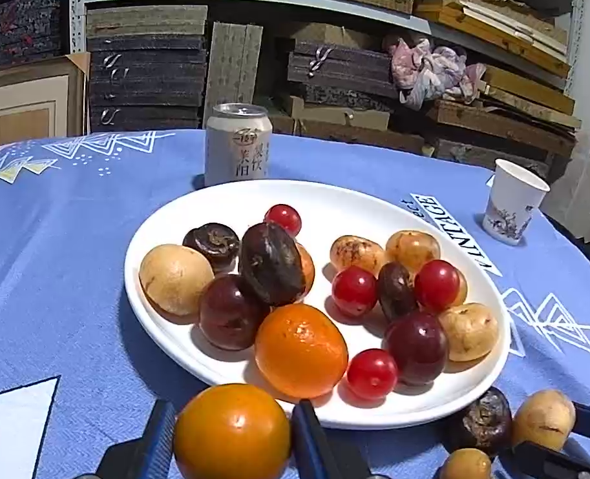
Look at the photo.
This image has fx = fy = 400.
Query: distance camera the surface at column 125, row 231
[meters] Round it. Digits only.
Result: 0.32
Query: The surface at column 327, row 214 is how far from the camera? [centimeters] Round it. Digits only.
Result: 36
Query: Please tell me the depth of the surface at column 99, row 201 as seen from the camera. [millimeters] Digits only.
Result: 360
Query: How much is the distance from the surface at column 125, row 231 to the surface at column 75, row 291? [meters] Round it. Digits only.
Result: 0.09
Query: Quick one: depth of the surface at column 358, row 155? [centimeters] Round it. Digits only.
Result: 59
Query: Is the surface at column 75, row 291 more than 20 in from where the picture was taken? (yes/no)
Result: no
